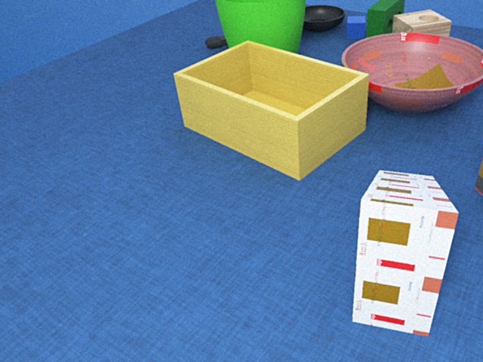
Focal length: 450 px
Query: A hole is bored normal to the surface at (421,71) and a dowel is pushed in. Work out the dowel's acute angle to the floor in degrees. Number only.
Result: 51
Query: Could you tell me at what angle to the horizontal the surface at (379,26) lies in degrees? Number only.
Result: 90
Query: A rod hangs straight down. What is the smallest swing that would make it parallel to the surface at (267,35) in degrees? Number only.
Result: 9
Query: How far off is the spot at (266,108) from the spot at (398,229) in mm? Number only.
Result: 215
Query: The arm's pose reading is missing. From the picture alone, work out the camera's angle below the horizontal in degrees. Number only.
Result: 37
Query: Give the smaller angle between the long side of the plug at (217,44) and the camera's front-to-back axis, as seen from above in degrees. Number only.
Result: 80
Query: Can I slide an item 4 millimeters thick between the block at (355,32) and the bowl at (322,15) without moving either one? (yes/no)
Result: yes
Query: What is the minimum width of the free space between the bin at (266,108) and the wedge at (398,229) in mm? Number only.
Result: 54
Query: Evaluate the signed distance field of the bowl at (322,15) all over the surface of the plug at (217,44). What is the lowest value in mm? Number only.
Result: 112
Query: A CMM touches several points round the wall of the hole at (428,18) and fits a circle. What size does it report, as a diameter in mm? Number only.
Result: 29
